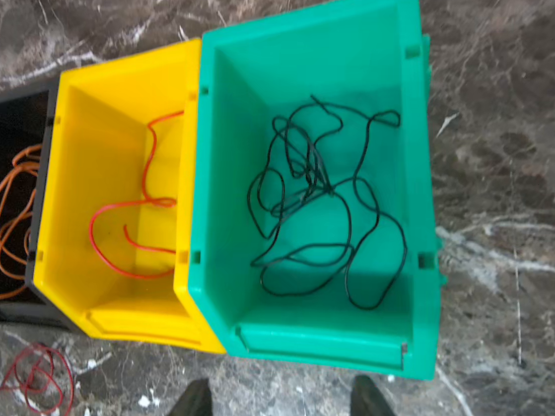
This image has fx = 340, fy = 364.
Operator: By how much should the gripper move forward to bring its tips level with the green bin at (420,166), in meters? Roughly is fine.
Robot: Estimated 0.08 m.
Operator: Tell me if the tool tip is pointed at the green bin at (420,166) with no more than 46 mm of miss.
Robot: no
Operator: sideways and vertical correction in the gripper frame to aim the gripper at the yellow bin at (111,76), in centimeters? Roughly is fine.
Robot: It's 11 cm to the left and 6 cm up.
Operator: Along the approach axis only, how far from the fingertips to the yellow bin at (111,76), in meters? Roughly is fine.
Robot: 0.18 m or so.
